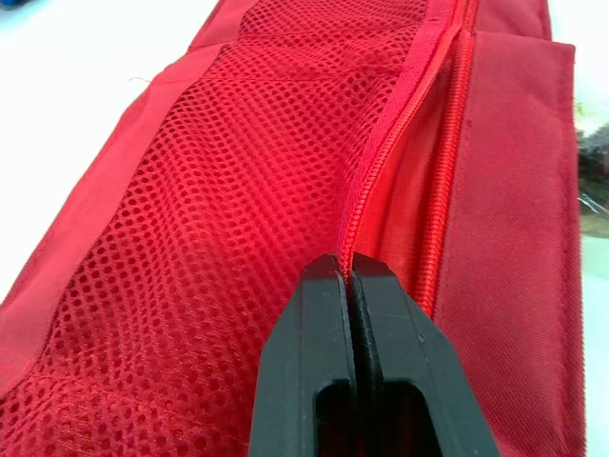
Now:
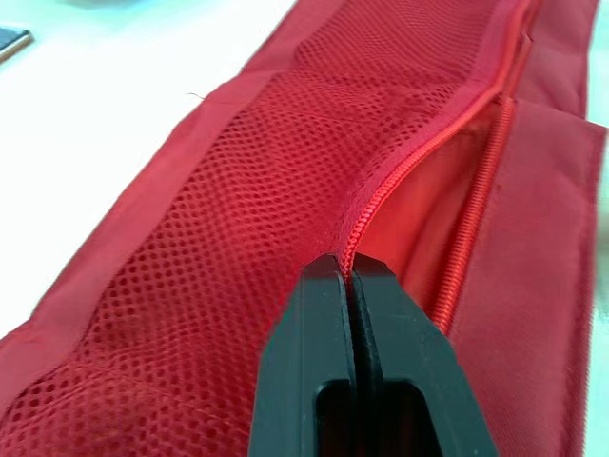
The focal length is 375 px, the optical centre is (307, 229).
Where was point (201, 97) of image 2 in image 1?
[147, 81]
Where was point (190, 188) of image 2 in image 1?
[141, 168]
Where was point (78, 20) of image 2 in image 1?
[5, 23]
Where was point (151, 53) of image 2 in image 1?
[89, 45]
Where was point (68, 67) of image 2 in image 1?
[0, 71]
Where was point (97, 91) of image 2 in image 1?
[34, 91]
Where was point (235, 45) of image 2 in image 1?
[177, 24]
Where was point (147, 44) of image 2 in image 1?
[83, 37]
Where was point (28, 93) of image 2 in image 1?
out of view
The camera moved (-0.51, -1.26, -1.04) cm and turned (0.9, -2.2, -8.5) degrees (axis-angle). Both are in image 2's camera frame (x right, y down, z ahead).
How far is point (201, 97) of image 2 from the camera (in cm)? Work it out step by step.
In image 1: (147, 81)
Lens distortion: small
With the camera's turn undone = (147, 81) rotated by (-0.9, 2.2, 8.5) degrees = (187, 69)
Parallax in y = 69 - 97 = -28 px
Pixels from centre = 69 - 229 = -160 px
Depth = (focal length * move down - pixels from centre * move ahead) / parallax = (375 * (-1.26) - (-160) * (-1.04)) / (-28) = (-472.5 - 166.4) / (-28) = -638.9 / (-28) = 22.8 cm
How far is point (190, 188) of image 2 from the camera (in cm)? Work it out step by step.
In image 1: (141, 168)
Lens distortion: small
With the camera's turn undone = (141, 168) rotated by (-0.9, 2.2, 8.5) degrees = (168, 153)
Parallax in y = 153 - 188 = -35 px
Pixels from centre = 153 - 229 = -76 px
Depth = (focal length * move down - pixels from centre * move ahead) / parallax = (375 * (-1.26) - (-76) * (-1.04)) / (-35) = (-472.5 - 79.04) / (-35) = -551.54 / (-35) = 15.8 cm
